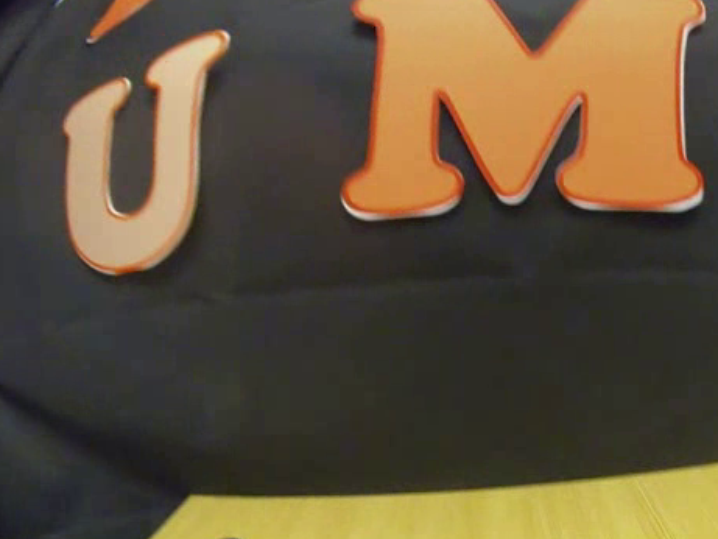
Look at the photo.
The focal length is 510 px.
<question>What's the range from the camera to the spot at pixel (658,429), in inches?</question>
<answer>approx. 20.6 in</answer>
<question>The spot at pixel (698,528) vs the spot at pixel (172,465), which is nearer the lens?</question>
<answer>the spot at pixel (698,528)</answer>
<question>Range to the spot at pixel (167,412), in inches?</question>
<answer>approx. 27.5 in</answer>
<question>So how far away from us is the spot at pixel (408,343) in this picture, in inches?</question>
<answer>approx. 23.1 in</answer>
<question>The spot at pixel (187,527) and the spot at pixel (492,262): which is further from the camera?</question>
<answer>the spot at pixel (187,527)</answer>
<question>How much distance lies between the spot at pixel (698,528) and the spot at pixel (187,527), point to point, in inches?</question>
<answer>approx. 28.0 in</answer>
